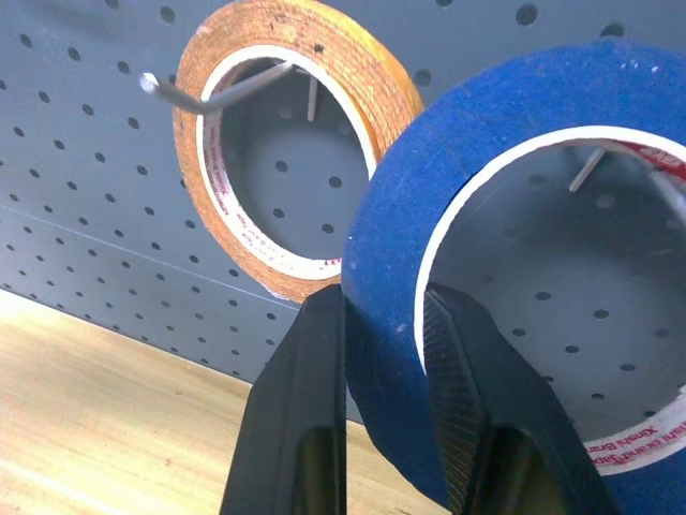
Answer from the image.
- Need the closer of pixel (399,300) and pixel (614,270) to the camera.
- Pixel (399,300).
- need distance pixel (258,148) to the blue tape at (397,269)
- 10.5 centimeters.
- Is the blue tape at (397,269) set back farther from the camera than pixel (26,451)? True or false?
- False.
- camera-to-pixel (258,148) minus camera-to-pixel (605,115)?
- 8.8 centimeters.
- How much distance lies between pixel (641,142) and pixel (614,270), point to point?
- 8.6 centimeters.
